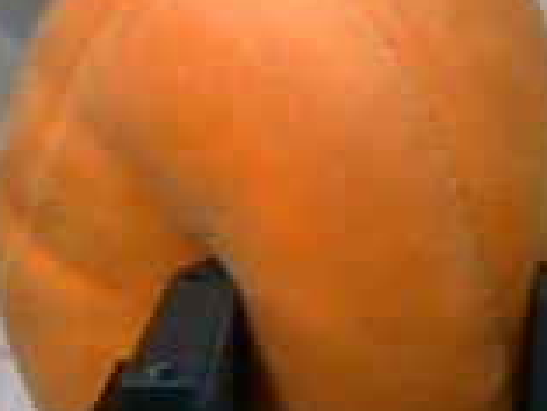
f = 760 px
depth from camera for the plush seen at [315, 106]
~8.2 centimeters
In this picture, how far from the camera is the spot at [270, 238]?
~8.5 centimeters
i need the depth for the spot at [78, 148]
~9.7 centimeters
the camera and the spot at [116, 5] more than 20 centimeters apart?
no
need distance the spot at [130, 85] to the plush seen at [315, 106]
~2.3 centimeters
depth of the spot at [113, 332]
~10.4 centimeters
how far is it the spot at [113, 332] to the spot at [492, 88]
~5.9 centimeters
I need to know: is the spot at [492, 88] over 20 centimeters from the camera?
no
